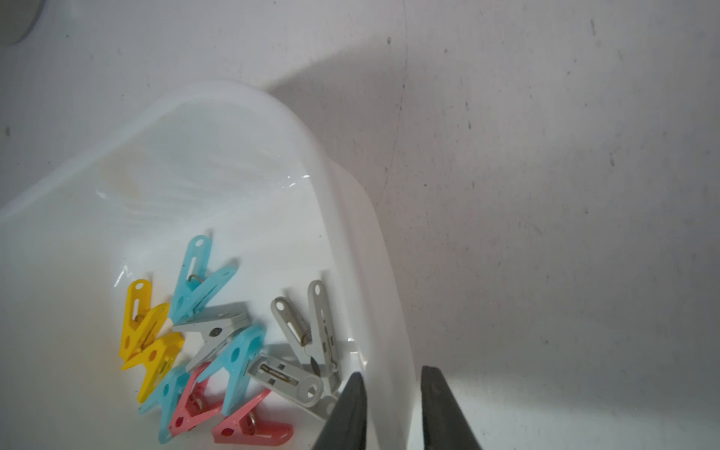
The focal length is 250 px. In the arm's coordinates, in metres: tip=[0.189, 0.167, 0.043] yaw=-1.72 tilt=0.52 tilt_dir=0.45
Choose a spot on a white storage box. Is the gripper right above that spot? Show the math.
White storage box: at (216, 164)
Spot straight below the gripper: (384, 377)
Gap right in the picture ≈ -0.094 m
Gap up in the picture ≈ 0.081 m
Picture right, in the arm's axes = (cos(yaw), sin(yaw)) = (cos(-1.72), sin(-1.72)) = (-0.149, -0.989)
Picture up, in the arm's axes = (-sin(yaw), cos(yaw)) = (0.989, -0.149)
Move = gap right × picture right + gap up × picture up = -0.094 × (-0.149, -0.989) + 0.081 × (0.989, -0.149) = (0.094, 0.081) m
New position = tip + move = (0.189, 0.167) + (0.094, 0.081) = (0.283, 0.248) m
Length of the move = √(0.094² + 0.081²) = 0.124 m
Lined up (within 0.02 m)? 0.124 ≥ 0.02, so no
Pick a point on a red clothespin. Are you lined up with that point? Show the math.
Red clothespin: at (193, 411)
Spot straight below the gripper: (384, 377)
Gap right in the picture ≈ -0.126 m
Gap up in the picture ≈ -0.054 m
Picture right, in the arm's axes = (cos(yaw), sin(yaw)) = (cos(-1.72), sin(-1.72)) = (-0.149, -0.989)
Picture up, in the arm's axes = (-sin(yaw), cos(yaw)) = (0.989, -0.149)
Move = gap right × picture right + gap up × picture up = -0.126 × (-0.149, -0.989) + (-0.054) × (0.989, -0.149) = (-0.035, 0.133) m
New position = tip + move = (0.189, 0.167) + (-0.035, 0.133) = (0.154, 0.300) m
Length of the move = √((-0.035)² + 0.133²) = 0.138 m
Lined up (within 0.02 m)? 0.138 ≥ 0.02, so no
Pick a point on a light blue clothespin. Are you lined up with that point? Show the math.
Light blue clothespin: at (241, 352)
Spot straight below the gripper: (384, 377)
Gap right in the picture ≈ -0.093 m
Gap up in the picture ≈ -0.017 m, ignoring height (the point only appears above the landing spot because of the viewpoint)
Picture right, in the arm's axes = (cos(yaw), sin(yaw)) = (cos(-1.72), sin(-1.72)) = (-0.149, -0.989)
Picture up, in the arm's axes = (-sin(yaw), cos(yaw)) = (0.989, -0.149)
Move = gap right × picture right + gap up × picture up = -0.093 × (-0.149, -0.989) + (-0.017) × (0.989, -0.149) = (-0.003, 0.095) m
New position = tip + move = (0.189, 0.167) + (-0.003, 0.095) = (0.186, 0.262) m
Length of the move = √((-0.003)² + 0.095²) = 0.095 m
Lined up (within 0.02 m)? 0.095 ≥ 0.02, so no
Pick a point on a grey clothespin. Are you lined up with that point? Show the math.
Grey clothespin: at (218, 322)
Spot straight below the gripper: (384, 377)
Gap right in the picture ≈ -0.110 m
Gap up in the picture ≈ -0.003 m
Picture right, in the arm's axes = (cos(yaw), sin(yaw)) = (cos(-1.72), sin(-1.72)) = (-0.149, -0.989)
Picture up, in the arm's axes = (-sin(yaw), cos(yaw)) = (0.989, -0.149)
Move = gap right × picture right + gap up × picture up = -0.110 × (-0.149, -0.989) + (-0.003) × (0.989, -0.149) = (0.013, 0.109) m
New position = tip + move = (0.189, 0.167) + (0.013, 0.109) = (0.202, 0.276) m
Length of the move = √(0.013² + 0.109²) = 0.110 m
Lined up (within 0.02 m)? 0.110 ≥ 0.02, so no
